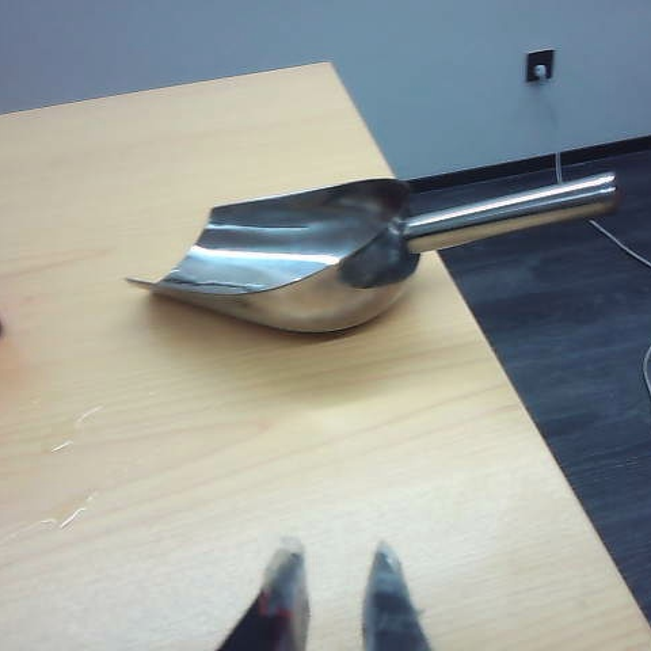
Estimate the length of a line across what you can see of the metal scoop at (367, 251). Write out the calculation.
True span ≈ 25.0 cm
Opposite edges: (152, 291), (613, 206)
Span in the image = sqrt((613 - 152)^2 + (291 - 206)^2) = 469 px
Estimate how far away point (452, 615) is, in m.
0.21
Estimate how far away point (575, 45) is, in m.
1.93
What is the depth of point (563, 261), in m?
1.73
